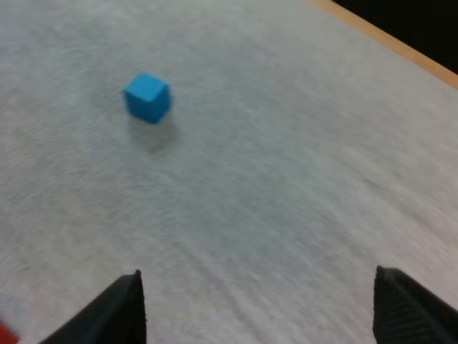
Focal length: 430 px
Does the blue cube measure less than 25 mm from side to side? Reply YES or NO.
NO
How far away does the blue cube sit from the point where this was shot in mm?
523 mm
